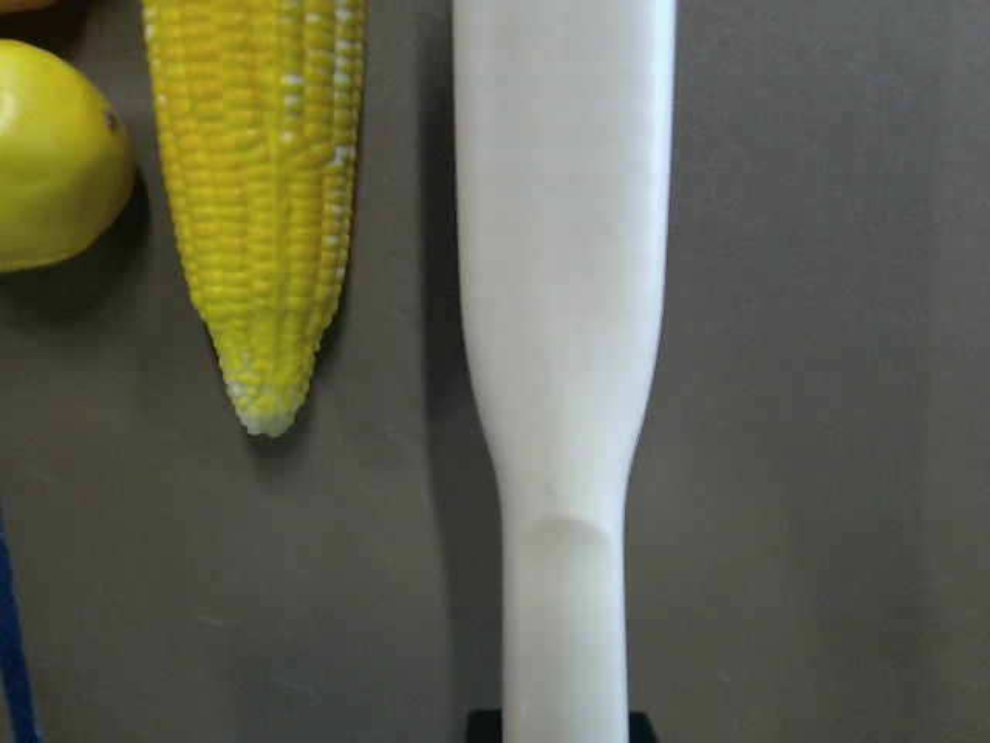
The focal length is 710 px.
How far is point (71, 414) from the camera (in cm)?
22.1
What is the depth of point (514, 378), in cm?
12.0
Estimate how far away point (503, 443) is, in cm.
12.3
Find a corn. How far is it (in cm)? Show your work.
Pixel: (256, 78)
Edges: (174, 218), (350, 218)
Apparent size = 350 - 174 = 176 px
Real size ≈ 4.2 cm
Distance = focal length · real size / apparent size = 710 · 4.2 / 176 = 16.9 cm
